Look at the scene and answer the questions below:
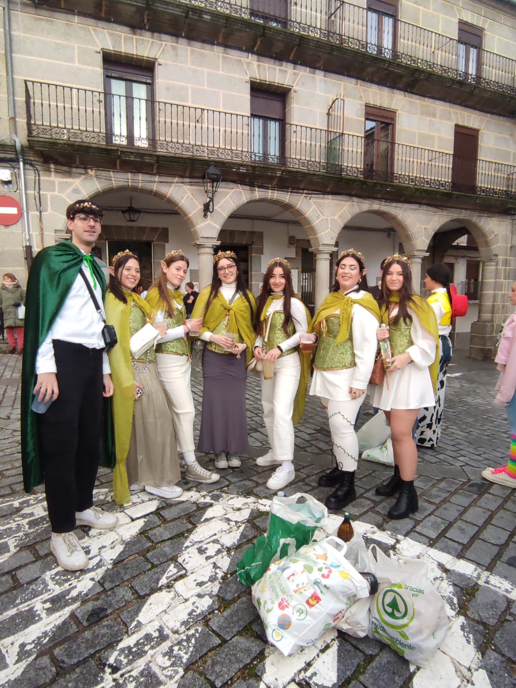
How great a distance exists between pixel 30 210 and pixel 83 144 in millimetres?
1588

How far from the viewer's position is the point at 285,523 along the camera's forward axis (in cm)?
198

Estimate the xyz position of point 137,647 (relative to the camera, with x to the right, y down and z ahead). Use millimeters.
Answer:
(-522, 1320, 1761)

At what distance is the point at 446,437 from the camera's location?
4.68m

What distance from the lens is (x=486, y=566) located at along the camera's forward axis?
235cm

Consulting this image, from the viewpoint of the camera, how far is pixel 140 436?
295cm

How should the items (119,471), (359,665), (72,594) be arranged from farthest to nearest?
(119,471), (72,594), (359,665)

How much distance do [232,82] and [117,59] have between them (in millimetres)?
2434

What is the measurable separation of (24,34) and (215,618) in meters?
9.76

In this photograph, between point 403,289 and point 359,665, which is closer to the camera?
point 359,665

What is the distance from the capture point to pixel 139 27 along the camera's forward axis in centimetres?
814

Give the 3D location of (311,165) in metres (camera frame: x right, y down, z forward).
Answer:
(1.30, -4.33, 9.85)

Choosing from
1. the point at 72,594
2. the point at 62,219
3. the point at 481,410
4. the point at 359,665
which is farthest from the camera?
the point at 62,219

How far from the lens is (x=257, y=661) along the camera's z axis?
1707 mm

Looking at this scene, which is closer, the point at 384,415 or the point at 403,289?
the point at 403,289

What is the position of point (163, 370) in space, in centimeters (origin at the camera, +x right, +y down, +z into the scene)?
(-75, 21, 321)

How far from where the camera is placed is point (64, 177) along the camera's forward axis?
7680mm

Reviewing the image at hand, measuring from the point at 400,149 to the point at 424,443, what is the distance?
375 inches

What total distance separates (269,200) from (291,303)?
22.5 feet

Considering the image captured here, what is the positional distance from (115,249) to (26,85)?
155 inches

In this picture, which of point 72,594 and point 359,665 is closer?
point 359,665

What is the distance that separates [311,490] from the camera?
321cm

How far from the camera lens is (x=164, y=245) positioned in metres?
10.7
